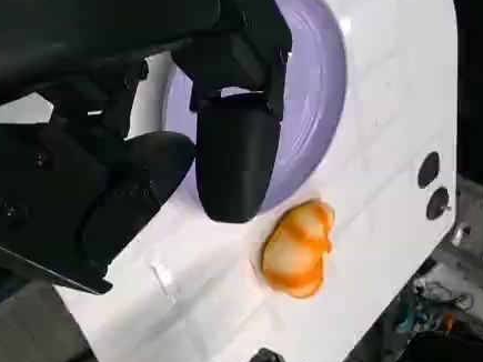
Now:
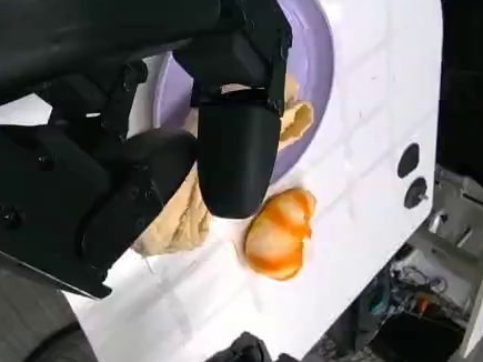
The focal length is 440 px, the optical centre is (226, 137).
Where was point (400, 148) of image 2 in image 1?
[419, 157]
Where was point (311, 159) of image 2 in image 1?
[328, 169]
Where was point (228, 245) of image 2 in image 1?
[244, 263]
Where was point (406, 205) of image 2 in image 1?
[429, 217]
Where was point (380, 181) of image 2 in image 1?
[400, 192]
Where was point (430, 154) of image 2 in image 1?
[450, 164]
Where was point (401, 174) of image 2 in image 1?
[421, 185]
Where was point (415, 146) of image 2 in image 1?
[435, 154]
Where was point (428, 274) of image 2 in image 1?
[452, 290]
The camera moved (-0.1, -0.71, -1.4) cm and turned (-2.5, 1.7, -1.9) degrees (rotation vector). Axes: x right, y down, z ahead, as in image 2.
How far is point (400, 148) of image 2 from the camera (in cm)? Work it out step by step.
Match in image 1: (419, 157)
Lens distortion: small
Without the rotation = (419, 157) rotated by (2.5, -1.7, 1.9) degrees = (403, 144)
Disparity in y = 144 − 148 = -4 px, too small to triangulate
Depth ≈ 63.4 cm
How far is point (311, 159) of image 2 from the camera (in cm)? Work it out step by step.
Match in image 1: (328, 169)
Lens distortion: small
Without the rotation = (328, 169) rotated by (2.5, -1.7, 1.9) degrees = (313, 153)
Disparity in y = 153 − 159 = -6 px, too small to triangulate
Depth ≈ 49.8 cm
